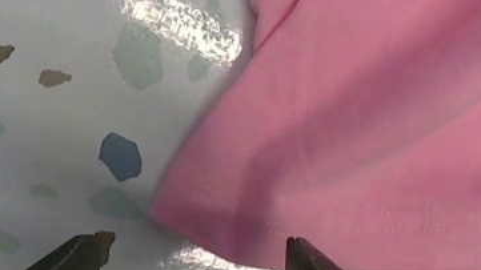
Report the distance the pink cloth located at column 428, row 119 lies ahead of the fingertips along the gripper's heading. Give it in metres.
0.039 m
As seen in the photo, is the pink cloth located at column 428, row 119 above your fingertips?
yes
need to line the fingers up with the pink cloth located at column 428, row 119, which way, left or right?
right
